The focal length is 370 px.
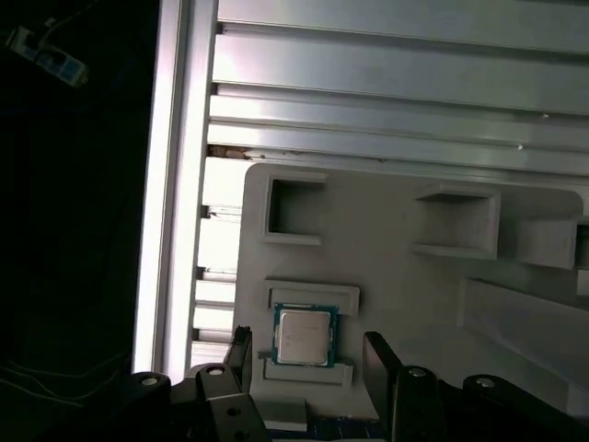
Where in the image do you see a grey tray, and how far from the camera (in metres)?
[396,286], 0.230 metres

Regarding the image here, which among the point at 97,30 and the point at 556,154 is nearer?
the point at 556,154

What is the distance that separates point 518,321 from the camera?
176 millimetres

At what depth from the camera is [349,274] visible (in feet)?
0.755

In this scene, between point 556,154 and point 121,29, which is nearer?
point 556,154

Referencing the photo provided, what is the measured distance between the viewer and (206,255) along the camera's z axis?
9.30 inches

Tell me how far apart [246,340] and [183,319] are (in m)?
0.111

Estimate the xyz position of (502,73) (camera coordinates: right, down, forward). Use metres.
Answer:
(0.137, -0.101, 0.236)

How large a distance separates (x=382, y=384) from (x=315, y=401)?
129mm

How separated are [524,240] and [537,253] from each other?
0.014 metres

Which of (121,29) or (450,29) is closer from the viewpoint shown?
(450,29)

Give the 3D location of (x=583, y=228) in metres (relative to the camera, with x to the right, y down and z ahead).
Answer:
(0.170, 0.000, 0.211)

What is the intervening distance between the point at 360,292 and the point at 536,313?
0.095 m

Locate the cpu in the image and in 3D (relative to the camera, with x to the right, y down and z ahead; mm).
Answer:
[304,336], at (7, 64, 216)

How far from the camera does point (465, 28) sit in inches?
9.28

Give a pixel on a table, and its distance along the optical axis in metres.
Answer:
(368, 92), 0.236 metres

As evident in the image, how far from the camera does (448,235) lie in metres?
0.230

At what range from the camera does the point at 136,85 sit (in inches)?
41.41

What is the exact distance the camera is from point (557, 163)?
238 millimetres

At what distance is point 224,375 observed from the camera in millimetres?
106
